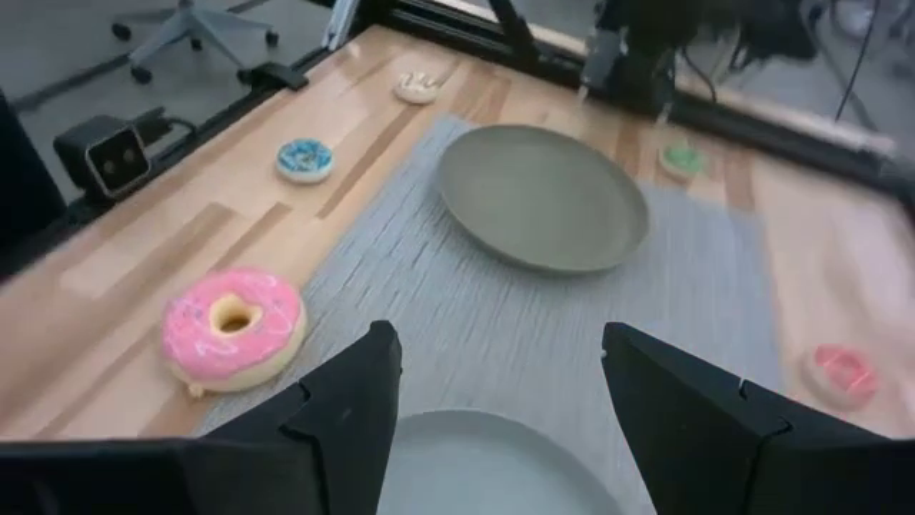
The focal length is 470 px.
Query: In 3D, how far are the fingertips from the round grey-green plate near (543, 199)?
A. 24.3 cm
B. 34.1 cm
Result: B
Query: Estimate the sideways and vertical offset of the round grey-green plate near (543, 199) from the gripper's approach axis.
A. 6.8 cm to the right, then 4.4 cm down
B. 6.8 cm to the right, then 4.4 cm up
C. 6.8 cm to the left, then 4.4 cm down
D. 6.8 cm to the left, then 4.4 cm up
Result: A
